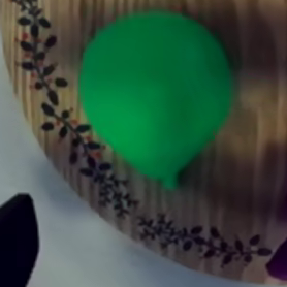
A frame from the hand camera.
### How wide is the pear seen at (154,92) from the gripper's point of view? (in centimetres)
7 centimetres.

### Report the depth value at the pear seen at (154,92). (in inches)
6 inches.

